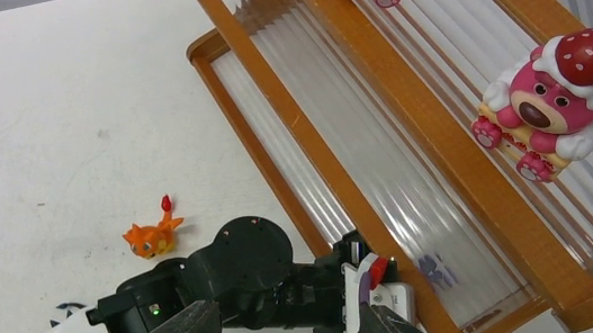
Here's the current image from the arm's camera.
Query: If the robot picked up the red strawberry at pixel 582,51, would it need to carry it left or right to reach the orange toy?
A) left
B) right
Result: A)
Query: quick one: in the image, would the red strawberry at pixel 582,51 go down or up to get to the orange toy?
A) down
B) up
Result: A)
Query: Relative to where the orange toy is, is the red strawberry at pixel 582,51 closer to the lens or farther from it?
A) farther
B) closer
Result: B)
